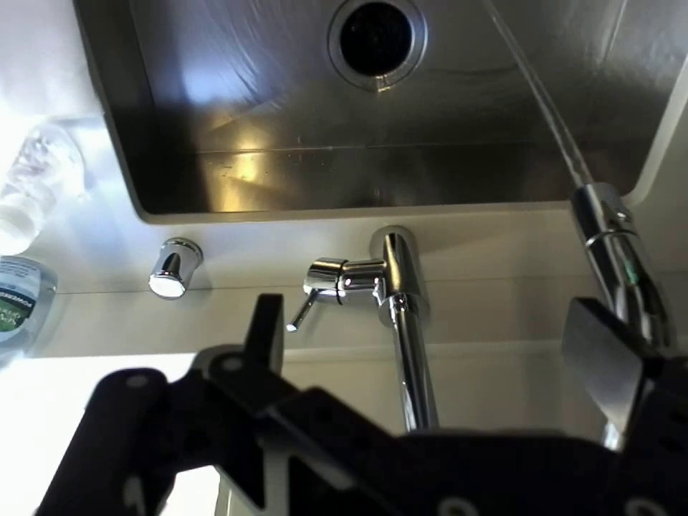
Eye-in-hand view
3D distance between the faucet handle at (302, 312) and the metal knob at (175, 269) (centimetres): 14.7
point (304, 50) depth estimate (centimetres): 63.1
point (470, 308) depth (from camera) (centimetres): 61.8
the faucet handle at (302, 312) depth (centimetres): 53.3
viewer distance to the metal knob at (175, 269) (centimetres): 55.8
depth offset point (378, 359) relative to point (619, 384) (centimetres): 44.9
